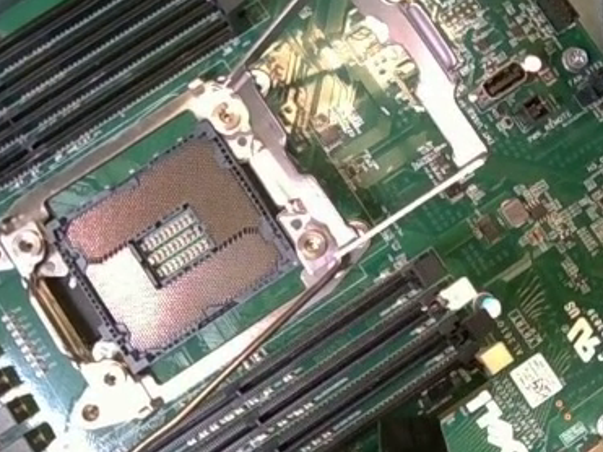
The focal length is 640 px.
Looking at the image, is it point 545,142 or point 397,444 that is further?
point 545,142

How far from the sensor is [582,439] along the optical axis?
0.619 ft

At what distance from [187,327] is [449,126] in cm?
10.0

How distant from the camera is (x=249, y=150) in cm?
19.5

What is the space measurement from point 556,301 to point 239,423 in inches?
4.02

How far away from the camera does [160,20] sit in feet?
0.644

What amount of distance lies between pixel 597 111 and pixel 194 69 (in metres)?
0.126

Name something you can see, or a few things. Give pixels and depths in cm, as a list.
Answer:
- open CPU socket (176, 244): 19.7 cm
- white end clips (457, 293): 17.5 cm

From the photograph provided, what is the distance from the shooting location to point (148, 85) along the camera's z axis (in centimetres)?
19.7

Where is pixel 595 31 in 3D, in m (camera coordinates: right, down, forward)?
(0.100, -0.066, 0.207)

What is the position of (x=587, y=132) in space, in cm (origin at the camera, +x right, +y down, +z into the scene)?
(8.9, -2.9, 19.1)

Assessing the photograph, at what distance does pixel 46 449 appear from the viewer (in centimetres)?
20.0

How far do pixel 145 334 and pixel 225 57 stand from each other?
8.7 centimetres

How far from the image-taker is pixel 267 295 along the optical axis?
0.195 m

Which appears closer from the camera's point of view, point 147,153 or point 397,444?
point 397,444

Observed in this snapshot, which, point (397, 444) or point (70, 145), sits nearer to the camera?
point (397, 444)

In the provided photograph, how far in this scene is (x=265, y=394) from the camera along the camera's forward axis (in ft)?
0.638

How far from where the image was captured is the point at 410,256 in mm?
195
